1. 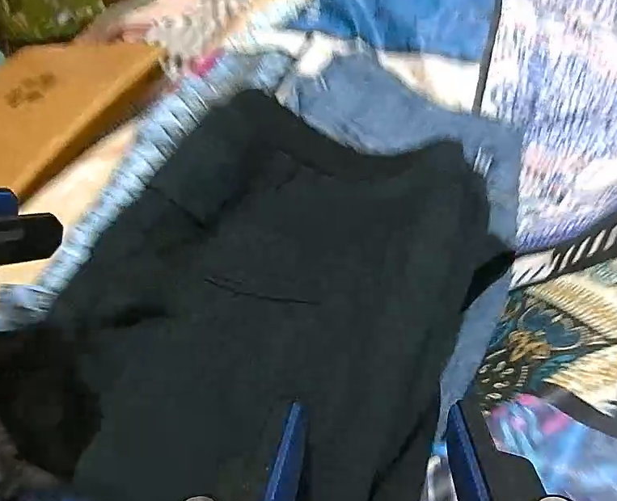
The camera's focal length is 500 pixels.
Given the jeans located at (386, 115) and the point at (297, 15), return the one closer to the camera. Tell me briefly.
Looks like the jeans located at (386, 115).

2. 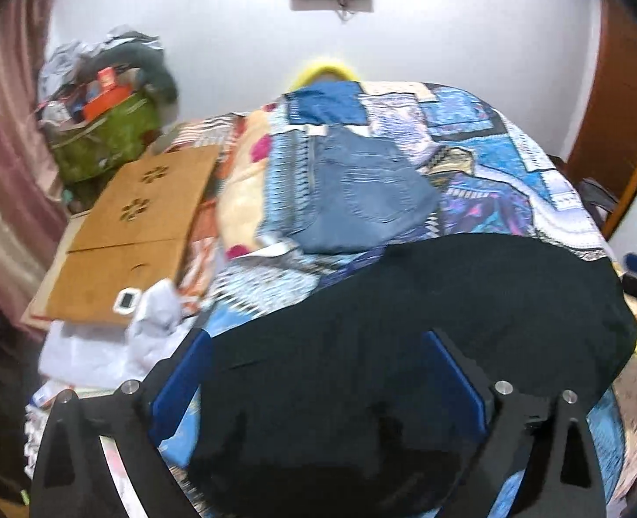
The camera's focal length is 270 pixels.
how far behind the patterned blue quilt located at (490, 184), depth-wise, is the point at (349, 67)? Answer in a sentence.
The point at (349, 67) is 83.7 cm farther back.

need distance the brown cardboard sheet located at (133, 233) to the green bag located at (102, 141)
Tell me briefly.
Roughly 98.0 cm in a straight line.

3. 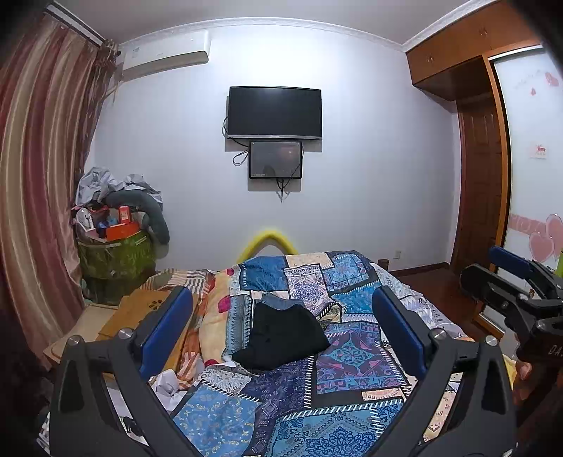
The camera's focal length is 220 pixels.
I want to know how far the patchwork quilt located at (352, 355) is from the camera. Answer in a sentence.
That's 44.7 cm.

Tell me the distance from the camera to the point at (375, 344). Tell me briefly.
49.9 cm from the camera.

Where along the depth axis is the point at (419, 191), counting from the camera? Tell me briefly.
185.9 cm.

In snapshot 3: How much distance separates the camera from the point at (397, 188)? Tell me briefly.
Depth: 181.9 cm.

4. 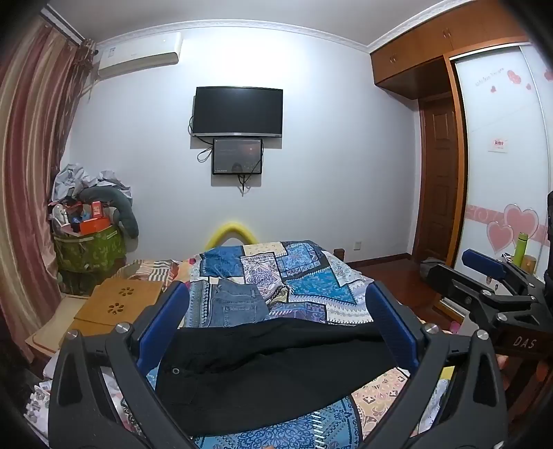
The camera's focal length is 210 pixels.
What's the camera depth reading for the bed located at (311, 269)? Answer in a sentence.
The depth is 95.1 cm.

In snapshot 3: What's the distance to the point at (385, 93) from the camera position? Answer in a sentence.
It's about 160.0 cm away.

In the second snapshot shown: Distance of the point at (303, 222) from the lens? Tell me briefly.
Roughly 40.9 cm from the viewpoint.

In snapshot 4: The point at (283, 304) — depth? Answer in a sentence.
The depth is 63.5 cm.

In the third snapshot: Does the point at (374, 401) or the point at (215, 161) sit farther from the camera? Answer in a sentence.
The point at (215, 161) is further.

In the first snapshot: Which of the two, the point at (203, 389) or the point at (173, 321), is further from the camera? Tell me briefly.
Looks like the point at (173, 321).

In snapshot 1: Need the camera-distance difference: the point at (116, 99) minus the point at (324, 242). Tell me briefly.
Around 28.5 cm deeper.

